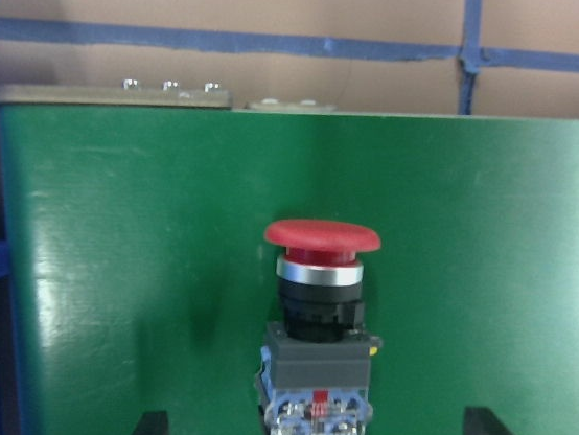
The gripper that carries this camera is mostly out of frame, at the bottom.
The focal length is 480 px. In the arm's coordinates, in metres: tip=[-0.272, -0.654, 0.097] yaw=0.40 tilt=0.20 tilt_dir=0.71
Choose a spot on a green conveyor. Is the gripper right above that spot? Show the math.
Green conveyor: at (140, 207)
Going straight down, the gripper lands at: (309, 418)
Error right in the picture: about -0.054 m
Error up in the picture: about 0.073 m
Picture right, in the arm's axes = (cos(yaw), sin(yaw)) = (cos(0.40), sin(0.40)) = (0.921, 0.389)
Picture up, in the arm's axes = (-sin(yaw), cos(yaw)) = (-0.389, 0.921)
Move = error right * picture right + error up * picture up = -0.054 * (0.921, 0.389) + 0.073 * (-0.389, 0.921) = (-0.078, 0.046) m
Target = tip + move = (-0.272, -0.654) + (-0.078, 0.046) = (-0.350, -0.608) m
Length of the move = sqrt((-0.078)^2 + 0.046^2) = 0.091 m
Lined up (within 0.02 m)? 0.091 >= 0.02, so no
